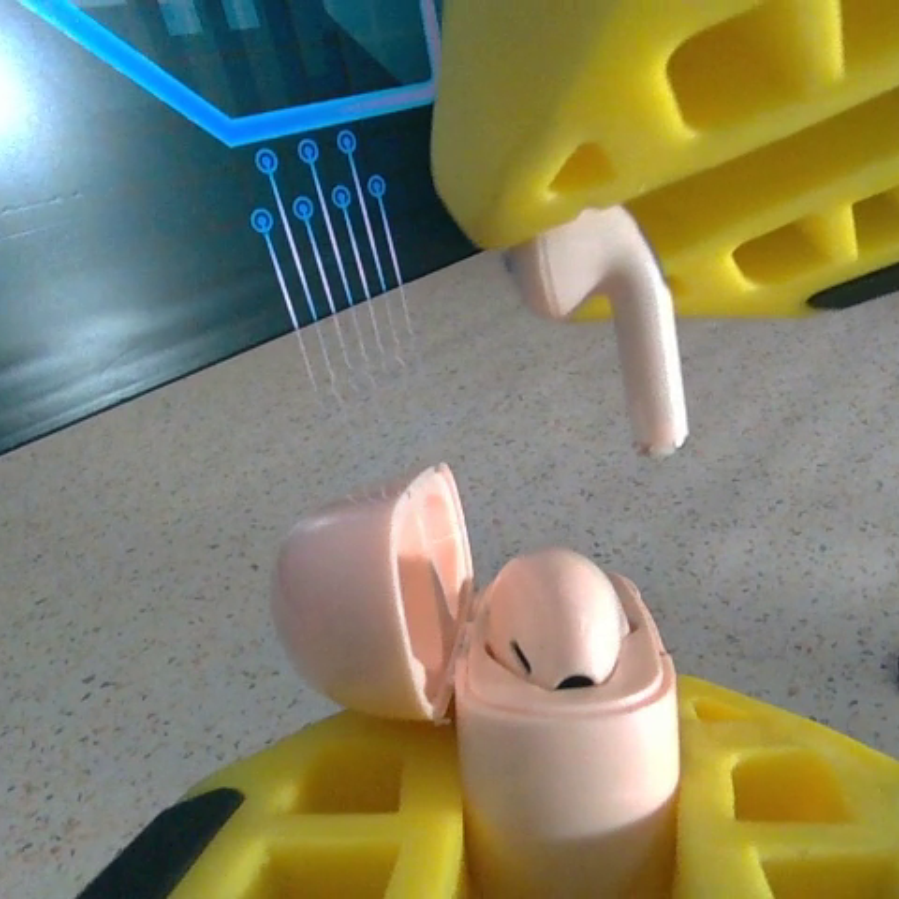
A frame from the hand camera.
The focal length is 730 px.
If you nudge a selection box from the lid to the earbud at pixel (551, 607) on this image using arrow keys, do you press left or right? Right.
To close the gap between the earbud at pixel (551, 607) and the lid by moving only the earbud at pixel (551, 607), which way should the arm slide it in the image, right or left? Left.
